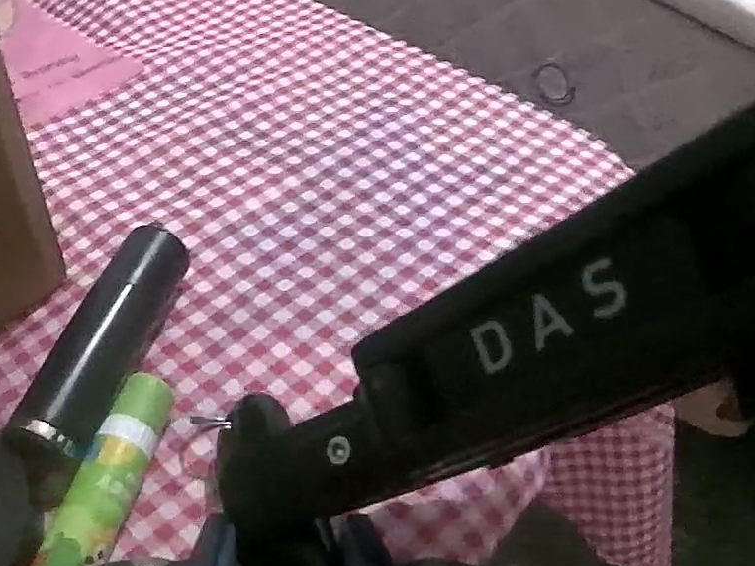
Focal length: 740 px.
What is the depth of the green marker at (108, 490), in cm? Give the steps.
Real span ≈ 1.6 cm
Endpoints: (75, 475), (133, 502)
Span in the image = √((133 - 75)² + (502 - 475)²) = 64 px
Depth = focal length × real span / span in the image = 740 × 1.6 / 64 = 18.5 cm
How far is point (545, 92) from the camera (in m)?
0.549
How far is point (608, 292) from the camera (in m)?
0.073
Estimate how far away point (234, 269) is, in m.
0.239
